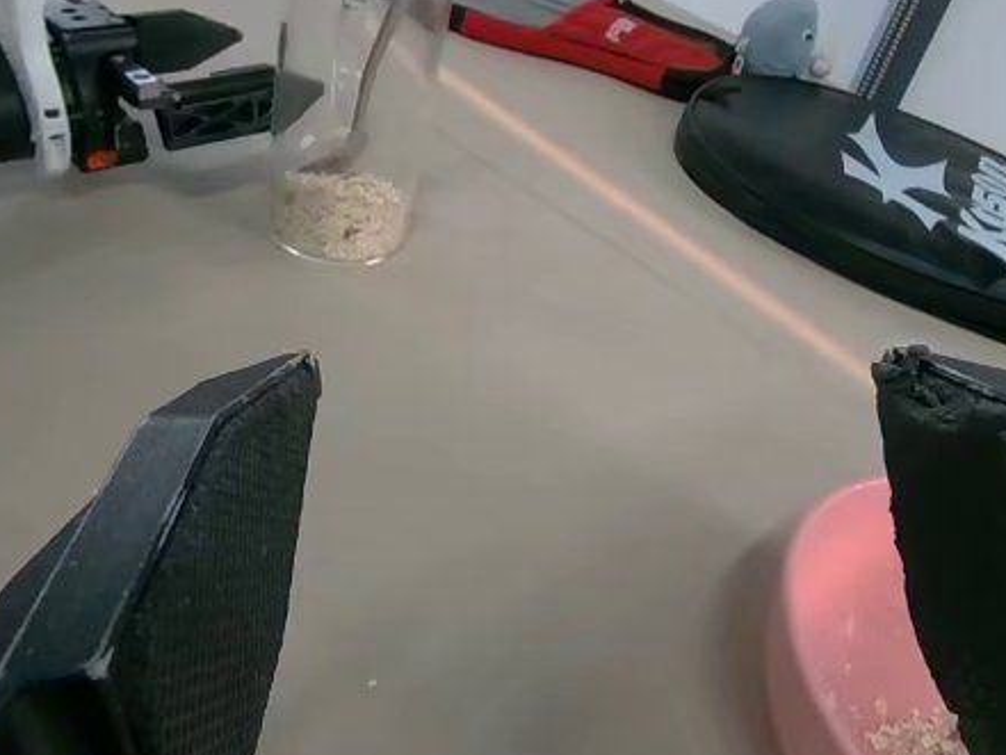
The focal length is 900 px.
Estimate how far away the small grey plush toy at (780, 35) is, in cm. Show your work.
Real span ≈ 5.3 cm
Endpoints: (740, 35), (815, 35)
Span in pixels = 815 − 740 = 75 px
Depth = focal length × real span / span in pixels = 900 × 5.3 / 75 = 63.6 cm
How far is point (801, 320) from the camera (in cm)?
43.5
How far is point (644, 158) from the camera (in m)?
0.553
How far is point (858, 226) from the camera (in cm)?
47.5
